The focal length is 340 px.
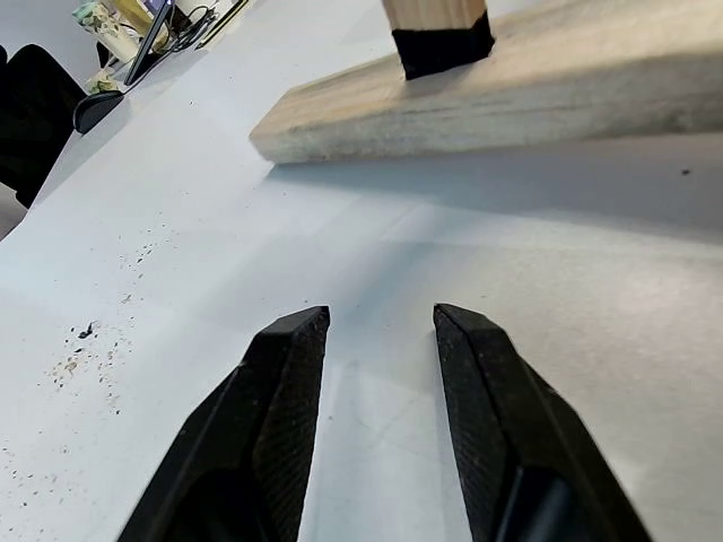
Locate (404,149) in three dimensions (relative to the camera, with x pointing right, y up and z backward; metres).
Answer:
(0.016, 0.064, -0.154)

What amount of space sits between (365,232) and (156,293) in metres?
0.14

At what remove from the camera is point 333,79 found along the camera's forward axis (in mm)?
189

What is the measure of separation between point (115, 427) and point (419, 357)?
0.14m

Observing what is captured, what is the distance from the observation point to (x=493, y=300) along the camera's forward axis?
107mm

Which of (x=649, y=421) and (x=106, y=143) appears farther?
(x=106, y=143)

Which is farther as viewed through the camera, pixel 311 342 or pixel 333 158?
pixel 333 158

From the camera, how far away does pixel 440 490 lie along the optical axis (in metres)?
0.09

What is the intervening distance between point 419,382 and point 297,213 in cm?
11.8

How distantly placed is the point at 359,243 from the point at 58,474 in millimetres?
171

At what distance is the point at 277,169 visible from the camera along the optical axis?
0.22 m

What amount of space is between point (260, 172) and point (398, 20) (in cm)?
13.5

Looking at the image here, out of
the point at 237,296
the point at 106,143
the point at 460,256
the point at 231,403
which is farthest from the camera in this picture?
the point at 106,143

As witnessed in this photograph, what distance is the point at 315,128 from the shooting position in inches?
6.85

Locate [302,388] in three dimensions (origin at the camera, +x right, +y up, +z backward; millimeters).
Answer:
(-15, -22, -76)

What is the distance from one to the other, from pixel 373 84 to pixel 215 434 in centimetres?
15.9

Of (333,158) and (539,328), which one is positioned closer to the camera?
(539,328)

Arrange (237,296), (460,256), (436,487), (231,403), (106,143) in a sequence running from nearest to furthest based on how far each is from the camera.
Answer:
(231,403), (436,487), (460,256), (237,296), (106,143)

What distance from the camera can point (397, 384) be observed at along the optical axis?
0.11 metres

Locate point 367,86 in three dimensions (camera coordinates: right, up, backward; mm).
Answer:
(-1, 96, -161)

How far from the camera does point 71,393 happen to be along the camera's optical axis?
0.18 metres

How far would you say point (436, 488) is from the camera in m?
0.09

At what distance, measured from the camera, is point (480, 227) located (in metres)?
0.12
